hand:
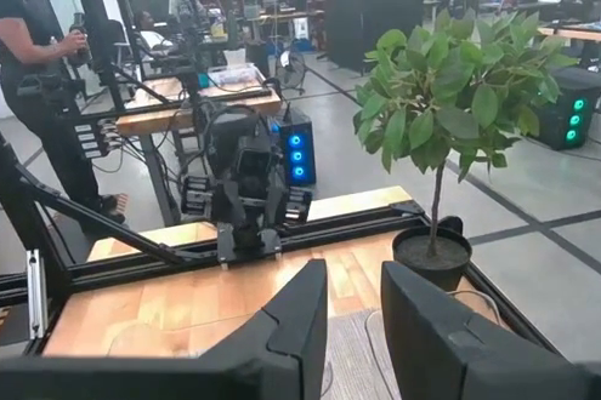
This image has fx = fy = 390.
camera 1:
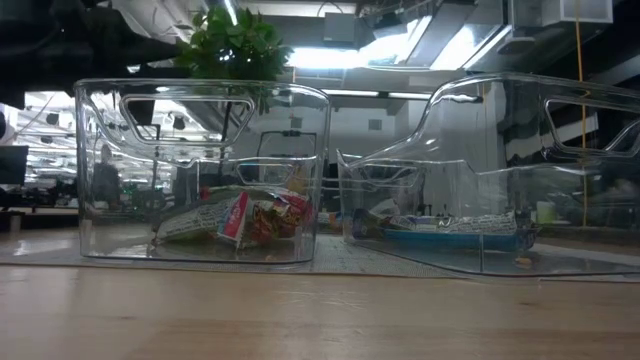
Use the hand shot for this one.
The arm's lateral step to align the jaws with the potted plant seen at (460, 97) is 14.5 cm to the right.
